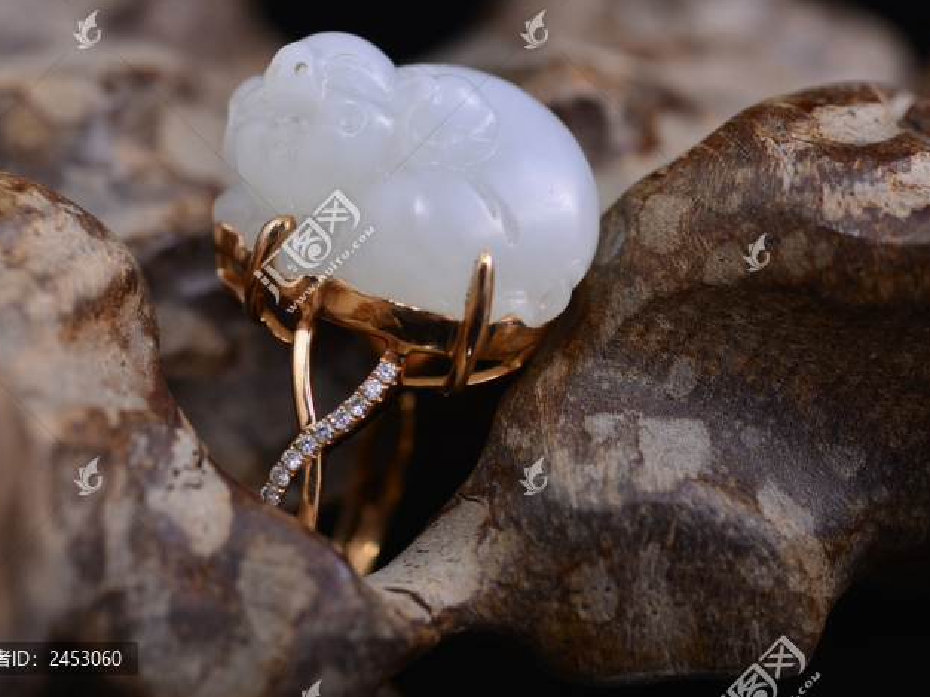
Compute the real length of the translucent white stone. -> 1.7 cm
